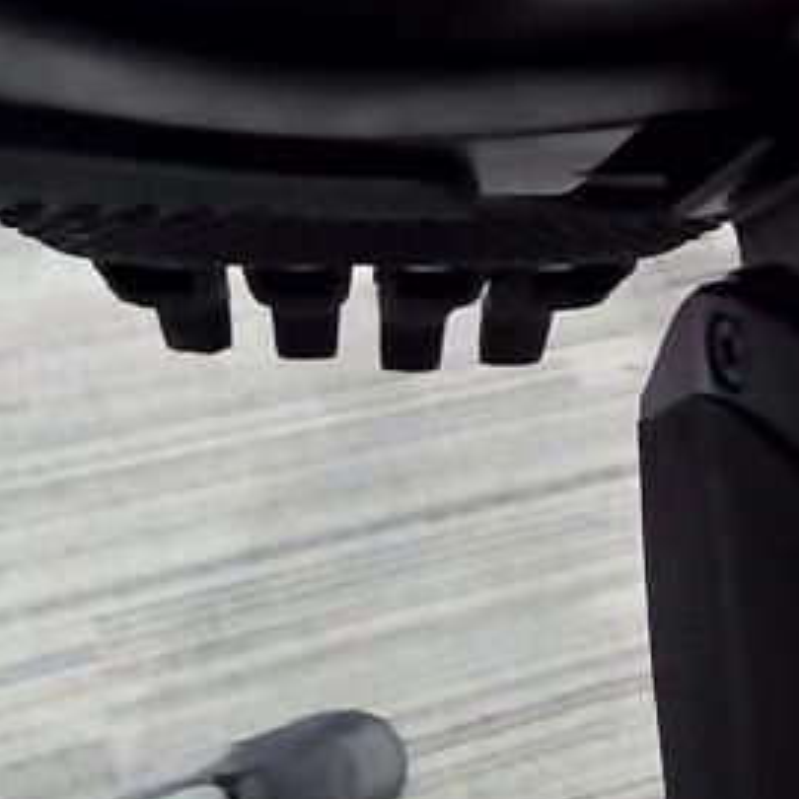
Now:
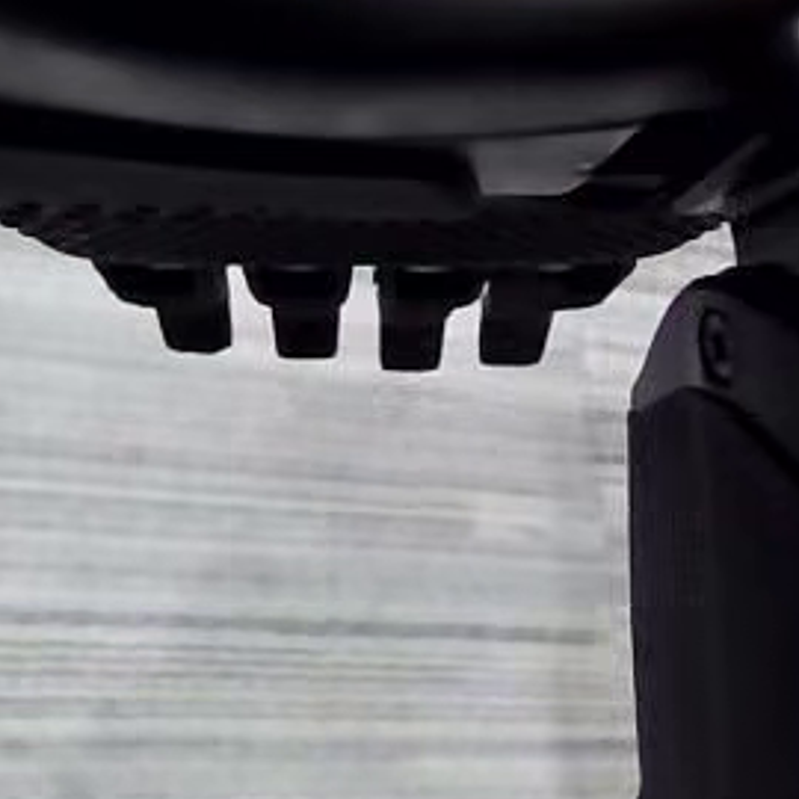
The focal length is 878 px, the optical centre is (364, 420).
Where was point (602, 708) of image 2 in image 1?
hidden
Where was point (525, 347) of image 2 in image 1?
on the gripper
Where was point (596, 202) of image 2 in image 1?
on the gripper
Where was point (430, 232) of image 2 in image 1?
on the gripper
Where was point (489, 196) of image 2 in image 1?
on the gripper
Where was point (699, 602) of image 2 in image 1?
on the gripper
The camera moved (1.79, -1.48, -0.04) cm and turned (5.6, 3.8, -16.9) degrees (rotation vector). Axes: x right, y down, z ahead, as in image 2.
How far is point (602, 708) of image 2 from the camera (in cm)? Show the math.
Match in image 1: hidden, so can't triangulate
Depth ≈ 63.3 cm
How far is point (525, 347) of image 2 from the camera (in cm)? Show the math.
Match in image 1: it moves with the camera, so can't triangulate
Depth ≈ 12.6 cm
